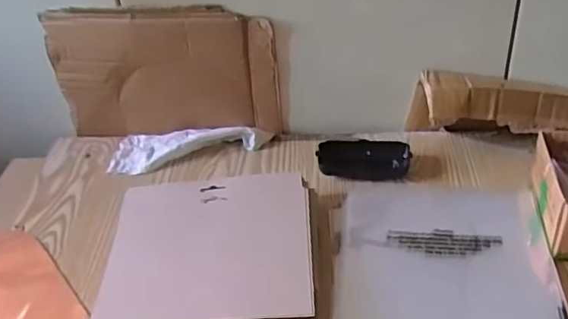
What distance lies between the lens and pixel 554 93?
0.667 meters

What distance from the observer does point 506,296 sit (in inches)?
20.23

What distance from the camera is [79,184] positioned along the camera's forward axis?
27.94 inches

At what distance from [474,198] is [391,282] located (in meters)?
0.164

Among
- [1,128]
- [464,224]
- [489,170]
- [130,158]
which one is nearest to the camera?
[464,224]

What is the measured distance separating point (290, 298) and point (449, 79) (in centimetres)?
33.2

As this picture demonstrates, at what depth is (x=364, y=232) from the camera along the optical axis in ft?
1.944

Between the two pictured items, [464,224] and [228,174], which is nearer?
[464,224]

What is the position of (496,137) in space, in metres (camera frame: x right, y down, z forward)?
(0.277, -0.029, 0.712)

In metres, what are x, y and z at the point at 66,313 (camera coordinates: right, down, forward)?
(-0.212, 0.150, 0.556)

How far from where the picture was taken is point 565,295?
514 mm

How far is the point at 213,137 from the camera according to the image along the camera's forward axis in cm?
73.5

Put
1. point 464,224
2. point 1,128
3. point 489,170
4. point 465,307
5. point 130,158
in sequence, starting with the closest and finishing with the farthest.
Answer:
point 465,307, point 464,224, point 489,170, point 130,158, point 1,128

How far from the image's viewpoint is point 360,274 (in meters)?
0.547

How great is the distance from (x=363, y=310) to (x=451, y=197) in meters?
0.193

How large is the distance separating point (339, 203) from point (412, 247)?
105 millimetres

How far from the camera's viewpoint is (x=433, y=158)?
0.684 metres

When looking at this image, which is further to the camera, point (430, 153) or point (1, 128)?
point (1, 128)

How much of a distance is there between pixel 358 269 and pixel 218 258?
14.5 centimetres

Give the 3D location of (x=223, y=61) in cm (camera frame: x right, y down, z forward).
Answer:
(-7.6, -12.3, 70.3)

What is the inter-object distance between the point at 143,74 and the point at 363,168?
30.6cm

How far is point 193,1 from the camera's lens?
0.654 meters

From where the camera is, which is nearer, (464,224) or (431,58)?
(464,224)
